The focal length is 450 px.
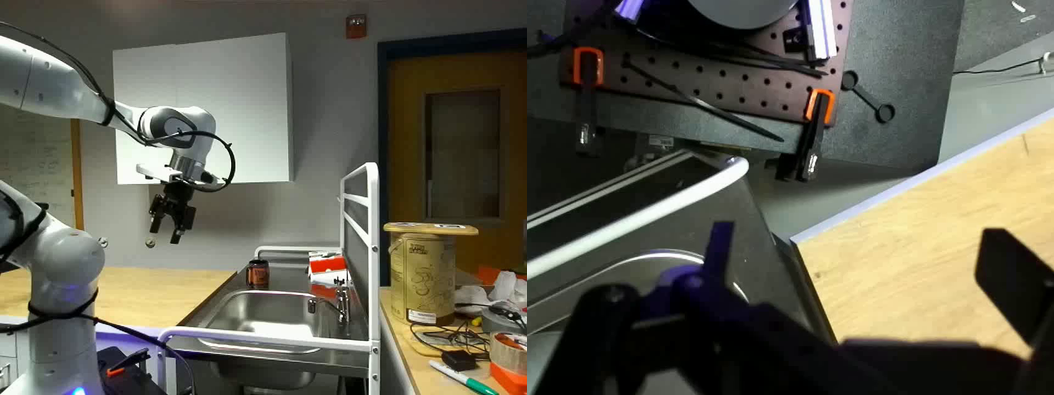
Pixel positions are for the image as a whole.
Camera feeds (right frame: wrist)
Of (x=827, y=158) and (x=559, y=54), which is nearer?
(x=559, y=54)

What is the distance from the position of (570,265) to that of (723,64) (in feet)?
0.884

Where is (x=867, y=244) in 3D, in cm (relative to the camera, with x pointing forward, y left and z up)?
(50.5, -8.5, -5.2)

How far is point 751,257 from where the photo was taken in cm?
46.9

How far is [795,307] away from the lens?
489 millimetres

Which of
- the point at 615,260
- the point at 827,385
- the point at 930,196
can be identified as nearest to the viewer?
the point at 827,385

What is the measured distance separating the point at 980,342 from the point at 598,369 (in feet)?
1.854

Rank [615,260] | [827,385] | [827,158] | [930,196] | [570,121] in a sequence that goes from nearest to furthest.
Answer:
[827,385] < [615,260] < [570,121] < [930,196] < [827,158]

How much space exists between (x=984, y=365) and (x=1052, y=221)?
56.4 centimetres

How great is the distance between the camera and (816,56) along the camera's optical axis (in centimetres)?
52.4

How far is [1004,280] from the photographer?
0.146 m

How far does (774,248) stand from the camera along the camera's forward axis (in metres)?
0.474

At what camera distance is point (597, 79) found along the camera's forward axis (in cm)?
46.2

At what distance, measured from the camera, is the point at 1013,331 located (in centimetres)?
57.5

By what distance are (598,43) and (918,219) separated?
1.301 feet

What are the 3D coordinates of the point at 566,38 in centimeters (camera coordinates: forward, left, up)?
(45.4, 23.1, 16.4)

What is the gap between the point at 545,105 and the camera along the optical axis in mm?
464

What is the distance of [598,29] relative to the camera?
0.464m

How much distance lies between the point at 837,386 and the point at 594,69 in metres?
0.469

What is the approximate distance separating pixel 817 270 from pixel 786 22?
0.283 m

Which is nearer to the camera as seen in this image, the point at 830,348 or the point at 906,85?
the point at 830,348

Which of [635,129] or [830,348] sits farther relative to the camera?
[635,129]

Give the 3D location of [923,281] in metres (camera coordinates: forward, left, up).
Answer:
(0.531, -0.151, -0.097)
